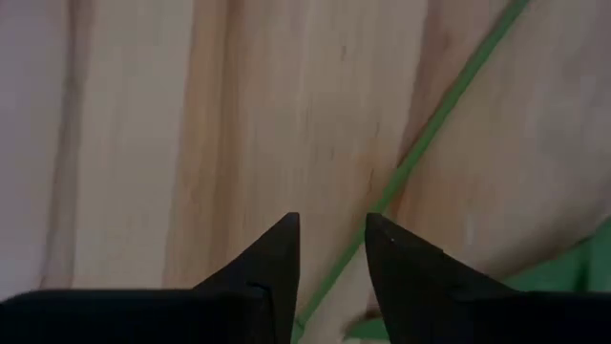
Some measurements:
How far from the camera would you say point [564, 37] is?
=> 12 centimeters
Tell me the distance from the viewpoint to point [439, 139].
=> 13 centimeters
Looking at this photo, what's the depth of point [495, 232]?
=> 13 centimeters
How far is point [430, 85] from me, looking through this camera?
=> 13 centimeters
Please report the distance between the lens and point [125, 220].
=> 14 centimeters
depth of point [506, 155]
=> 13 centimeters
